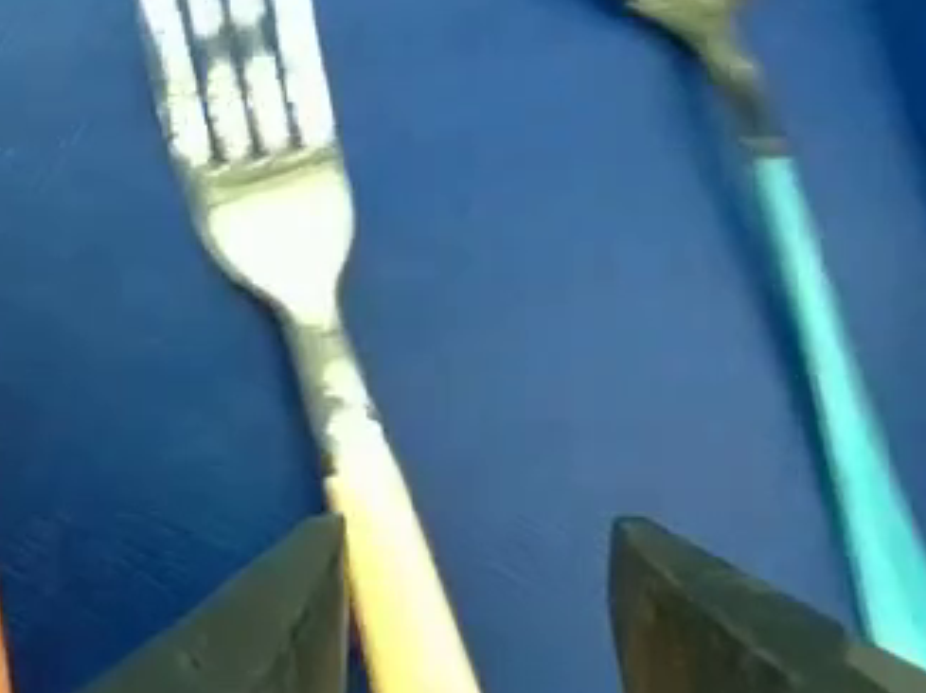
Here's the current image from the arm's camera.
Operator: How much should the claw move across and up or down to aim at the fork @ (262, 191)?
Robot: Left: 1.3 inches and up: 1.4 inches
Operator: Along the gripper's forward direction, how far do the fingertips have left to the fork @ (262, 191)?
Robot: 2.3 inches
